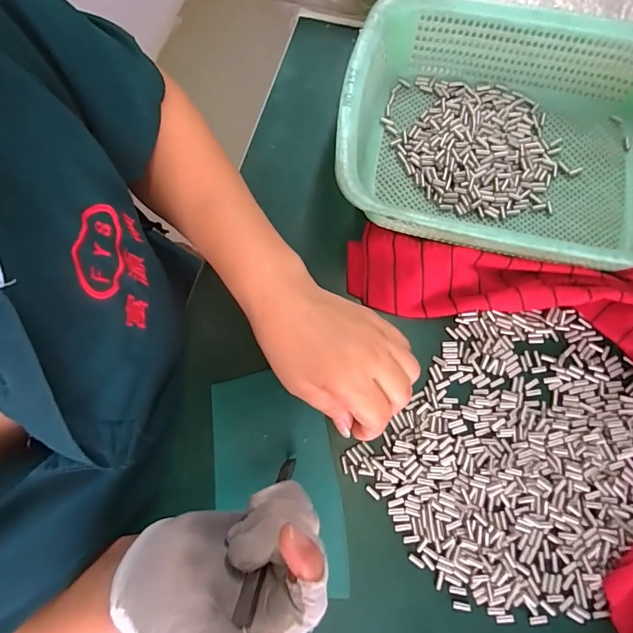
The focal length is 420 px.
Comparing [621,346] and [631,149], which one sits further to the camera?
[631,149]

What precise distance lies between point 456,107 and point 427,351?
0.236 metres

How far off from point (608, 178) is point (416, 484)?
332 millimetres

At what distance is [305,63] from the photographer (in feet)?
1.361

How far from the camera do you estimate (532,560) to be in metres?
0.327

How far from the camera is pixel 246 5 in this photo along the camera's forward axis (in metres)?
1.386

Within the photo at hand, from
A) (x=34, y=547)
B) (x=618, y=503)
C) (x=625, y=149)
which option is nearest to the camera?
(x=34, y=547)

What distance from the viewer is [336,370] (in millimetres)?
272

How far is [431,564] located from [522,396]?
6.01 inches

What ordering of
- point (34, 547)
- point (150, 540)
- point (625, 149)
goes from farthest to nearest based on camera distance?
point (625, 149), point (150, 540), point (34, 547)

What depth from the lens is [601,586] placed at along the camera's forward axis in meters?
0.319

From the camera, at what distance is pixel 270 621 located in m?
0.222

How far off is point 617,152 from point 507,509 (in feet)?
1.115

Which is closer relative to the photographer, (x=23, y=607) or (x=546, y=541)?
(x=23, y=607)

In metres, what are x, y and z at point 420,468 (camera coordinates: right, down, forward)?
(0.085, 0.122, 0.340)

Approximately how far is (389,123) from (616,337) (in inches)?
10.97

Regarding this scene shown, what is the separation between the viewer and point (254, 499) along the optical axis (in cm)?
27.9

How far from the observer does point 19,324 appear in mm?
163

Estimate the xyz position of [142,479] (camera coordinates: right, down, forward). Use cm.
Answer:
(-12.1, 11.4, 30.3)

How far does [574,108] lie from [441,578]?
44.2 centimetres

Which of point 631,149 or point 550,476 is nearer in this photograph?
point 550,476

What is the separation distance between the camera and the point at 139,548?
262 mm

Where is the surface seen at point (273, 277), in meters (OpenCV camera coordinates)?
(-0.029, -0.028, 0.293)
